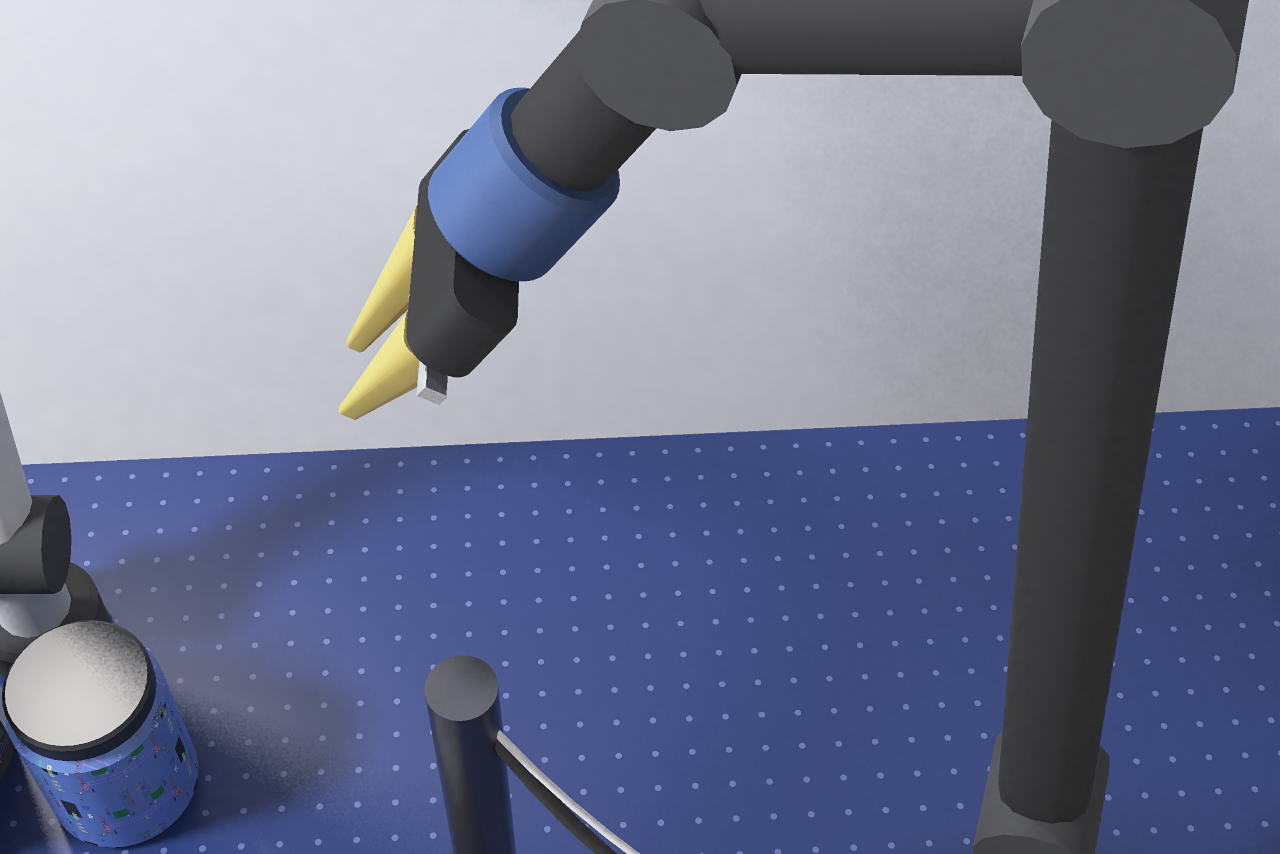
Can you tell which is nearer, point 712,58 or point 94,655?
point 712,58

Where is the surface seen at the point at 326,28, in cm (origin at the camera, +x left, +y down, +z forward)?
(21.8, -27.8, 125.9)

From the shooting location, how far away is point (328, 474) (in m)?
1.13

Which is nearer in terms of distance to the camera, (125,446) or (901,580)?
(901,580)

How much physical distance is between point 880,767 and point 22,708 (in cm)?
46.1

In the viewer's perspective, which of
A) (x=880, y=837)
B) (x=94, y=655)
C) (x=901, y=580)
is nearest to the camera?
(x=94, y=655)

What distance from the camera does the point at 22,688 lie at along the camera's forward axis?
90.7cm

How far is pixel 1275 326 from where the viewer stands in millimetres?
1603

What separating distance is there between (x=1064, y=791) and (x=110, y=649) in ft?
1.57

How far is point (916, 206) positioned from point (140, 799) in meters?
0.79

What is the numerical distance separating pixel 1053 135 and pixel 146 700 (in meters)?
0.59

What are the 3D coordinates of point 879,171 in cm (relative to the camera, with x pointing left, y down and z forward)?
(-18.7, -20.0, 141.1)

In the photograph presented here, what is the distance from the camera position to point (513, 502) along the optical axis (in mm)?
1118

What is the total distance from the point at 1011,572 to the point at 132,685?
20.31 inches

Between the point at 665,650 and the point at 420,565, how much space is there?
0.519 ft

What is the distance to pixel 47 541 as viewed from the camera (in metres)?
0.96

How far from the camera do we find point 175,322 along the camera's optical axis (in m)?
1.50

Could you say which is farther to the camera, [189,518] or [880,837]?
[189,518]

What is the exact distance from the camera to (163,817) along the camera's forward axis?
3.190 feet

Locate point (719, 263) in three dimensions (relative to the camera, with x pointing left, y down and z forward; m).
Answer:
(-0.065, -0.135, 1.486)

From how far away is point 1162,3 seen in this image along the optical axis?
1.408ft

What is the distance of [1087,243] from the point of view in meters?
0.51

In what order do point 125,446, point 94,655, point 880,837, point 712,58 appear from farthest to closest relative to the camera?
point 125,446
point 880,837
point 94,655
point 712,58
